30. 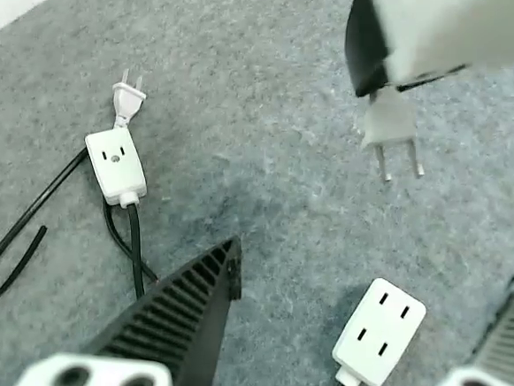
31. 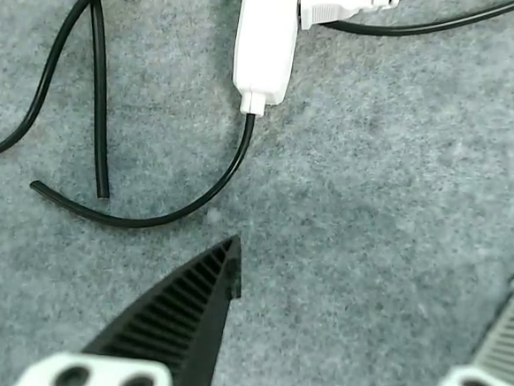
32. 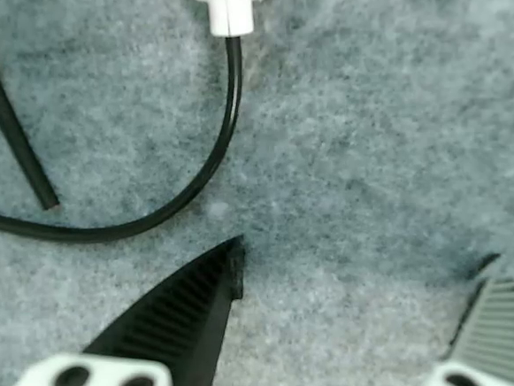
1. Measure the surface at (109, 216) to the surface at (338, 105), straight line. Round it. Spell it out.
Seven centimetres.
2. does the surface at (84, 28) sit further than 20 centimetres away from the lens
No.
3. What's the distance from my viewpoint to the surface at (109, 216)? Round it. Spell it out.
Twelve centimetres.
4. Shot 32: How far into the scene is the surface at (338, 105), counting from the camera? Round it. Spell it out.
Ten centimetres.
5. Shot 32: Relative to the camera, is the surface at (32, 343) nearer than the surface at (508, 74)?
No.
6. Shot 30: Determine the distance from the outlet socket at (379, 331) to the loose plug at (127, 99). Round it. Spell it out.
Twenty-three centimetres.
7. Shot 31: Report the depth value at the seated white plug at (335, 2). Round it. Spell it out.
Fifteen centimetres.
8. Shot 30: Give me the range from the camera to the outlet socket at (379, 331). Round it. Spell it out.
Twenty centimetres.
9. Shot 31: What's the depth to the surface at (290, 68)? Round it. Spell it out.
Sixteen centimetres.
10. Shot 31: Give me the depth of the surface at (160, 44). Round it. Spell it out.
Eighteen centimetres.
